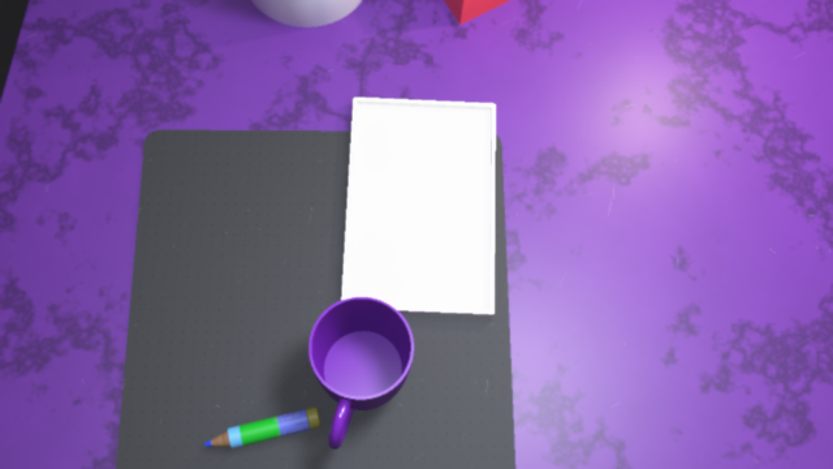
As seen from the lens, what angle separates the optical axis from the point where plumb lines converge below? 19°
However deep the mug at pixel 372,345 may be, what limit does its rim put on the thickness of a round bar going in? 8.0 centimetres
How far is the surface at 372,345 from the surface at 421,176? 17.0 centimetres
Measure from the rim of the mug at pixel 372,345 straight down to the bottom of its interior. 8.9 centimetres
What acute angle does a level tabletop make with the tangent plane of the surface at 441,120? 0°
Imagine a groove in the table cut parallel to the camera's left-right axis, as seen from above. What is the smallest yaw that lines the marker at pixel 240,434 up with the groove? 14°
